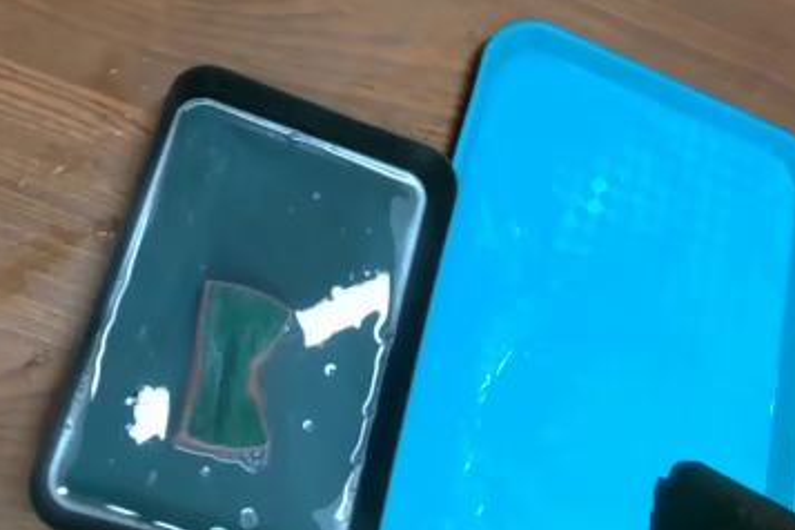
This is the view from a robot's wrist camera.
Operator: how much further forward from fingertips to the black tray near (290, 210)
Tell me briefly.
Robot: Approx. 13.7 inches.
Operator: How far sideways must you move the gripper to be aligned with the black tray? Tell me briefly.
Robot: 0.4 inches left, approximately.
